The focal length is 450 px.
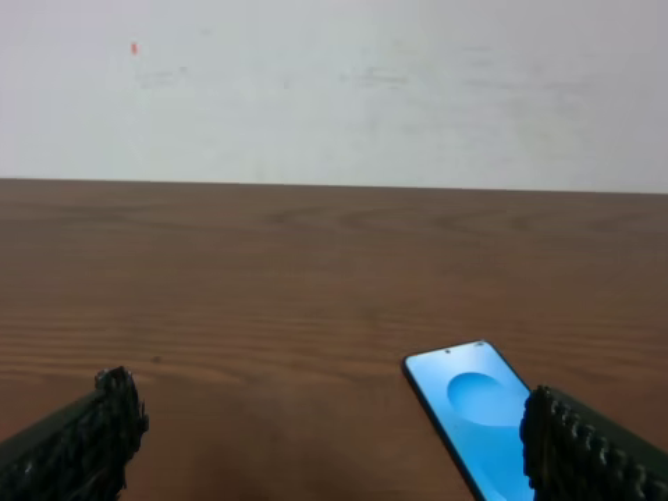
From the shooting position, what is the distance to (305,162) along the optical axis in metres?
0.612

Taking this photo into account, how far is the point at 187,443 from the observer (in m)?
0.275

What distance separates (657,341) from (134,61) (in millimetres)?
618

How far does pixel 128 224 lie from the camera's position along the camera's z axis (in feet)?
1.662

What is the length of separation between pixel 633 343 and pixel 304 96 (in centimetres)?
44.0

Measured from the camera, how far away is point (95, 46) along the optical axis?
20.91 inches

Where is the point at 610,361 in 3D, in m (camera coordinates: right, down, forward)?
(0.217, 0.087, 0.353)

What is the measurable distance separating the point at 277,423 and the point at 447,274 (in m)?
0.232

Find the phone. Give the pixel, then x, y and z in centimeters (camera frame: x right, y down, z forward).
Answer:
(479, 426), at (9.2, 11.2, 28.6)

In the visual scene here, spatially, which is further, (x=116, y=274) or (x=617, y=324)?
(x=116, y=274)

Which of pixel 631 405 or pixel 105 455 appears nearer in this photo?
pixel 105 455

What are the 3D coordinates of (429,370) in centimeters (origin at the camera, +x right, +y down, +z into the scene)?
(6.8, 8.6, 32.4)

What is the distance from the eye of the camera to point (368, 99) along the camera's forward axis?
57.4 cm

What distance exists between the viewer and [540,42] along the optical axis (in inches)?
21.62

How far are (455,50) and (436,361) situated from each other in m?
0.398

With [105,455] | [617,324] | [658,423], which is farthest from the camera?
[617,324]

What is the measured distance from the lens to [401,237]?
51.1 centimetres

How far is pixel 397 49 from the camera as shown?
0.546m
